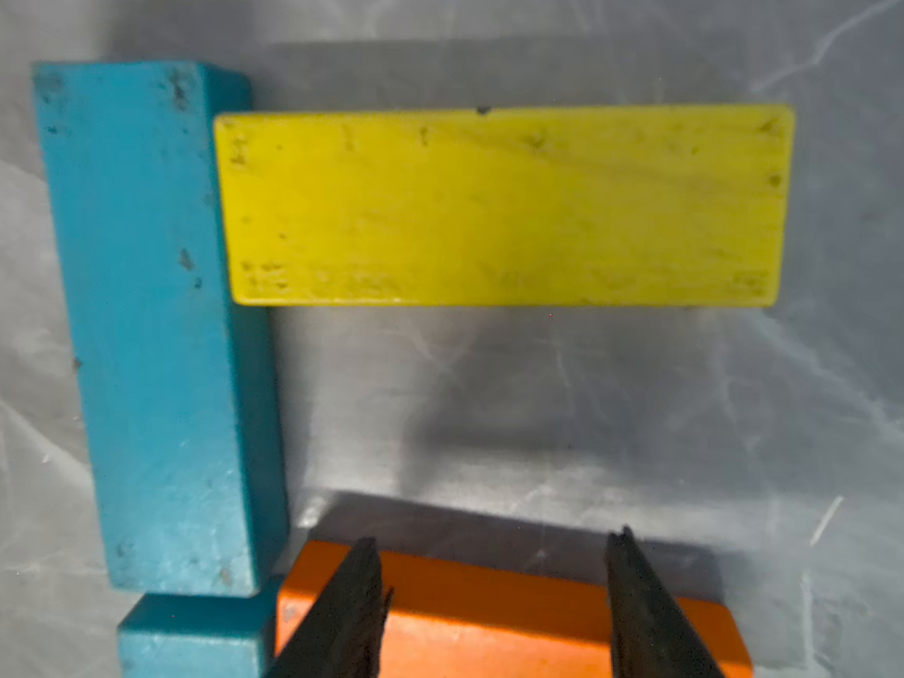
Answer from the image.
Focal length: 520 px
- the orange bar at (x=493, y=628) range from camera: 9.9cm
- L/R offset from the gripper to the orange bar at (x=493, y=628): Left: 0.1cm
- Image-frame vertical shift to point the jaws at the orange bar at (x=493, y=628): Down
